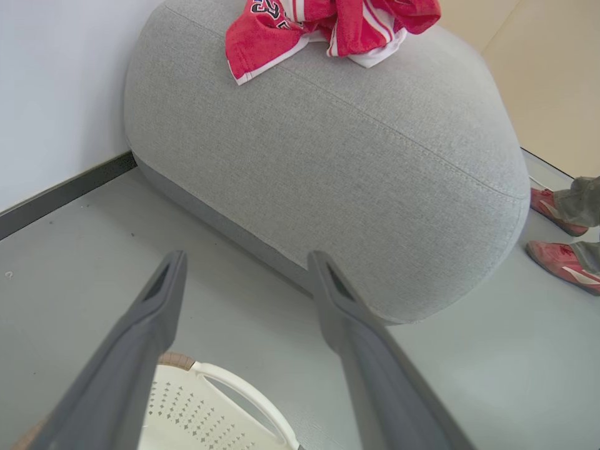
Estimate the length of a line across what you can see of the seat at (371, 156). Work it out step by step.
True span: about 51.6 cm
Edges: (133, 50), (523, 224)
Apparent span = sqrt((523 - 133)^2 + (224 - 50)^2) = 427 px
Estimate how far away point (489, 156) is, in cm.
31.1
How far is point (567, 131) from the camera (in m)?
1.51
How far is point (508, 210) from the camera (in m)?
0.31
